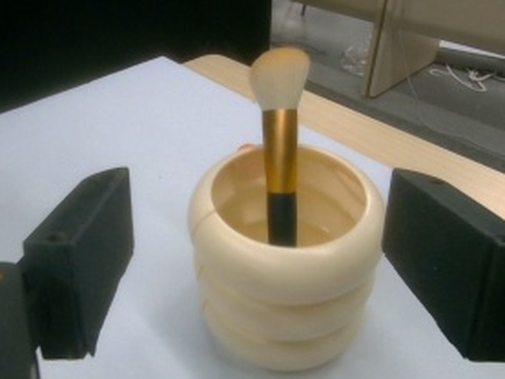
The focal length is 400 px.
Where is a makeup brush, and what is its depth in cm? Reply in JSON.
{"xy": [279, 68], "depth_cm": 20.9}
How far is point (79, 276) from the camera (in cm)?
6.9
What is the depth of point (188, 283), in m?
0.28
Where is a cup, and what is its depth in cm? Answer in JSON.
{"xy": [283, 296], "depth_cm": 17.8}
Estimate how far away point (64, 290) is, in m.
0.07
